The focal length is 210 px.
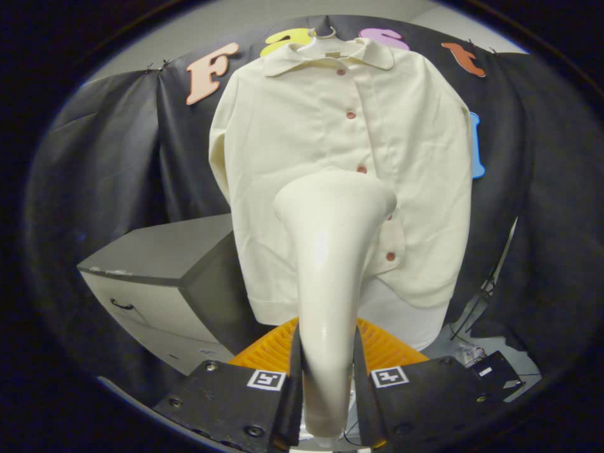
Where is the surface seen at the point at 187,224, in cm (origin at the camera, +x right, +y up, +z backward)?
(-27.8, 0.7, -44.7)

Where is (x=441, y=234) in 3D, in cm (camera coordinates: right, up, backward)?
(21.8, -1.2, -27.2)

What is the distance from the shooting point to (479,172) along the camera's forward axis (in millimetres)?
497

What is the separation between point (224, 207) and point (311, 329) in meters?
0.740

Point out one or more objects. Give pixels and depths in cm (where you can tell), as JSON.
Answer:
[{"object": "cream garment steamer", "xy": [331, 251], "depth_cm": 11.2}, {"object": "cream shirt", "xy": [299, 138], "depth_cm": 26.7}, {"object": "grey cabinet", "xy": [161, 277], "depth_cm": 22.6}, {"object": "hanger", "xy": [326, 47]}]

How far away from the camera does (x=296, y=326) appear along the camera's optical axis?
0.397ft

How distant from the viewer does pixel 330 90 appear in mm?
239

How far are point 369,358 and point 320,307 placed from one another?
0.042 m

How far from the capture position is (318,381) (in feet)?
0.291

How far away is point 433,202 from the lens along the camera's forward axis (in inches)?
10.50

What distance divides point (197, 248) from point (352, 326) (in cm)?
28.3

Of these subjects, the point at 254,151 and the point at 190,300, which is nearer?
the point at 190,300

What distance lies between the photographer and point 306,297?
0.362 ft

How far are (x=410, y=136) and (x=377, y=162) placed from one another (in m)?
0.074

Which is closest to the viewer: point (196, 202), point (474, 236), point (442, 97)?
point (442, 97)

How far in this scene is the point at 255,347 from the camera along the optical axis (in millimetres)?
94

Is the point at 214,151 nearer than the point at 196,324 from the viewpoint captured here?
No

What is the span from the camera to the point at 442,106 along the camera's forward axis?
0.222 m
